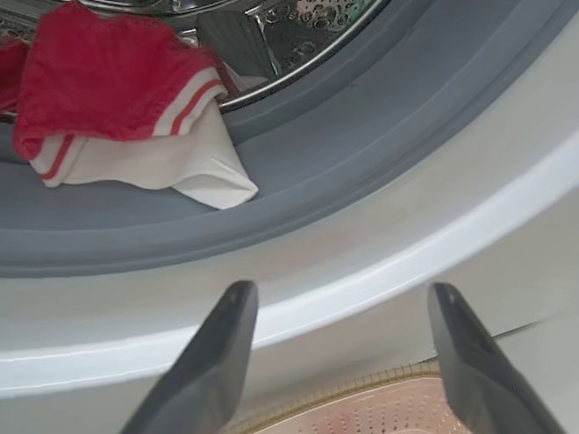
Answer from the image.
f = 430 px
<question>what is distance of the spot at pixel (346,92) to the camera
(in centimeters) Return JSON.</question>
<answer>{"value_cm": 18.7}</answer>
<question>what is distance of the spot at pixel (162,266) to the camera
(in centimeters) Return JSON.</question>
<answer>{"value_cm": 19.4}</answer>
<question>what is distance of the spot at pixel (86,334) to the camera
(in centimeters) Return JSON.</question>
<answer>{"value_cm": 21.4}</answer>
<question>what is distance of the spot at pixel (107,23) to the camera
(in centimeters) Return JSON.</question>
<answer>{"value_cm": 20.6}</answer>
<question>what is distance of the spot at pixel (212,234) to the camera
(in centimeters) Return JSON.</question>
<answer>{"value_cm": 18.2}</answer>
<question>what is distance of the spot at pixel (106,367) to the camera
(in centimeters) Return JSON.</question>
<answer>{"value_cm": 22.1}</answer>
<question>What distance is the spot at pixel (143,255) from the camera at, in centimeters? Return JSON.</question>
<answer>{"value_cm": 18.1}</answer>
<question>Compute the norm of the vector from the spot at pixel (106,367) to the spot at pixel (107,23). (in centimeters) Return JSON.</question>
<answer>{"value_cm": 16.4}</answer>
